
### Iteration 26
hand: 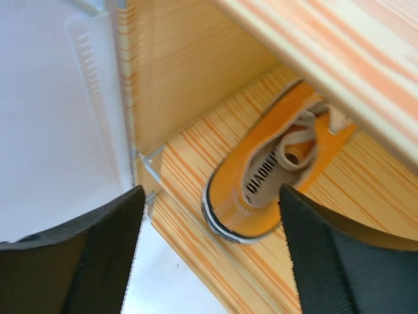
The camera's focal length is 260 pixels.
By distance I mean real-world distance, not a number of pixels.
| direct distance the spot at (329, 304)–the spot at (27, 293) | 9 centimeters. |

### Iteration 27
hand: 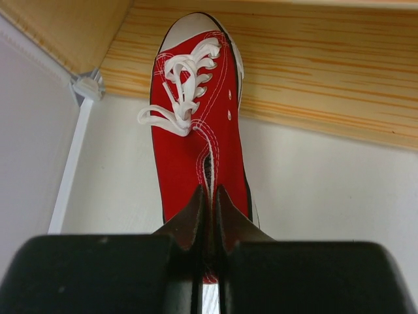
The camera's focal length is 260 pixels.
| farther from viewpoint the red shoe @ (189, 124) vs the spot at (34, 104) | The spot at (34, 104). |

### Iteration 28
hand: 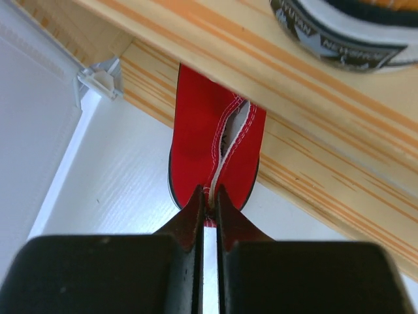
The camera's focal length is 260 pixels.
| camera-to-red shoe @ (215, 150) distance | 16 centimeters. |

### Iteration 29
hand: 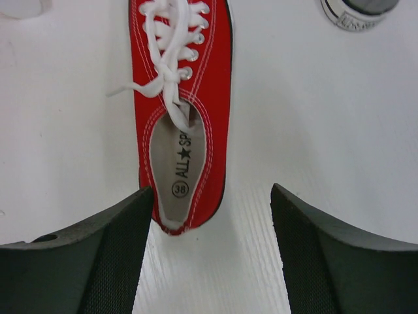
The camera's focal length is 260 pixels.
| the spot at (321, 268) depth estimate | 8 centimeters. |
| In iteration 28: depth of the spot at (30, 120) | 18 centimeters. |
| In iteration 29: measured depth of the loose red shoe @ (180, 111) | 17 centimeters. |

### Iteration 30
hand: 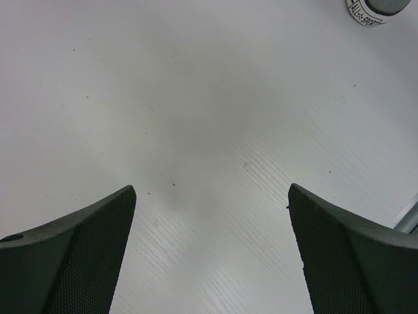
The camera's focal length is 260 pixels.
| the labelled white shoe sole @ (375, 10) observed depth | 29 centimeters. |
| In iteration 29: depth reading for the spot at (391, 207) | 22 centimeters. |
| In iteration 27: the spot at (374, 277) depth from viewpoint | 3 centimeters. |
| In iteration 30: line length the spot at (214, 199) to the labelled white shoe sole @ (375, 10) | 28 centimeters. |
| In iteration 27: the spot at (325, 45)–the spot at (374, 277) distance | 29 centimeters. |
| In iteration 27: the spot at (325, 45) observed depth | 27 centimeters. |
